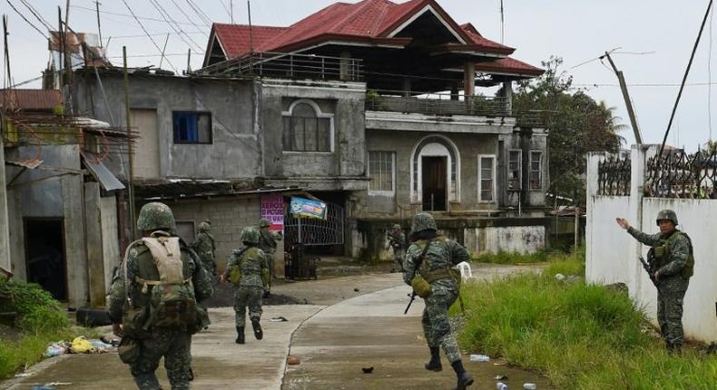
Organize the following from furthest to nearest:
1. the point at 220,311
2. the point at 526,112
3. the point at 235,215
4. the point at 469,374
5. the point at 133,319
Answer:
the point at 526,112, the point at 235,215, the point at 220,311, the point at 469,374, the point at 133,319

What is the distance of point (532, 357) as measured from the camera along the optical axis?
24.9ft

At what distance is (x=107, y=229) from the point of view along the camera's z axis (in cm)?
1460

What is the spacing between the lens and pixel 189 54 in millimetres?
23734

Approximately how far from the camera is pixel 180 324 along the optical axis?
5430 millimetres

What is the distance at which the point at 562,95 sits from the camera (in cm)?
3488

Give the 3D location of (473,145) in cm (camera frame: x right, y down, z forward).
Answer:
(424, -183, 2702)

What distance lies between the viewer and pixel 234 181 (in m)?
21.7

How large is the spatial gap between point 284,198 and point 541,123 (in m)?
13.0

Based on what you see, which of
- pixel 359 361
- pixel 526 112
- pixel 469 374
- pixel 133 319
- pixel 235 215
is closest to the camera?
pixel 133 319

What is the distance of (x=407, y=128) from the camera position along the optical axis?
80.9ft

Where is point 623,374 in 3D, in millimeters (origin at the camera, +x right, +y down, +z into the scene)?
(2201, 1491, 6090)

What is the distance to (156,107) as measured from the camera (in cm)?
2080

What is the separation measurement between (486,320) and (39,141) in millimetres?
8764

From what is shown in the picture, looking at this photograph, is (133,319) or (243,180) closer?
(133,319)

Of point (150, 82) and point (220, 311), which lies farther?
point (150, 82)

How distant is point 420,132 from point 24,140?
15.1 metres

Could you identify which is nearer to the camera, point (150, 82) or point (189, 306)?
point (189, 306)

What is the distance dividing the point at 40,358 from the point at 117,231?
736 cm

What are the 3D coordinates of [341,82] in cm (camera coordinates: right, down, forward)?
(-53, -356, 2305)

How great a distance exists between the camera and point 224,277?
10.1 metres

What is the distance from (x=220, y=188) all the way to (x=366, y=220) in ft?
17.1

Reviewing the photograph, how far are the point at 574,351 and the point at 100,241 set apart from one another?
9.35m
